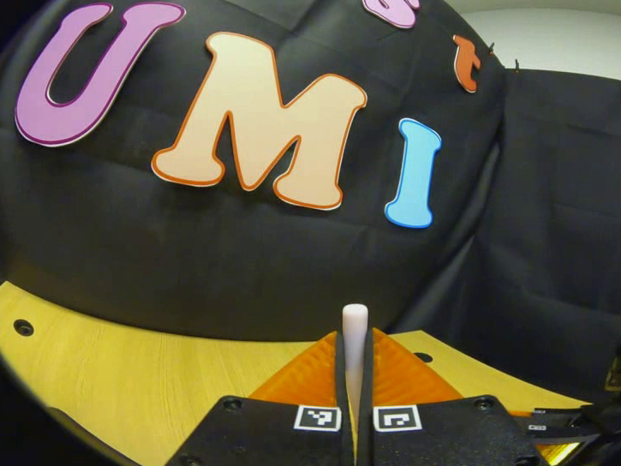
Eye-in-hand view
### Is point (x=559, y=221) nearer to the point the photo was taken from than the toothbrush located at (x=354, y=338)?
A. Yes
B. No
B

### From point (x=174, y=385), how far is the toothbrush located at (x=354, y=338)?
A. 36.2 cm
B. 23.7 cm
A

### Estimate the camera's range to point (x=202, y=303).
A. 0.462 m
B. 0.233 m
A

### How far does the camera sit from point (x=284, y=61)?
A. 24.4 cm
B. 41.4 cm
B

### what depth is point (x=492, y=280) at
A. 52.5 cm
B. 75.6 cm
B

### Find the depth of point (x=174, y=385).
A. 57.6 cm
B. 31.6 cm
B

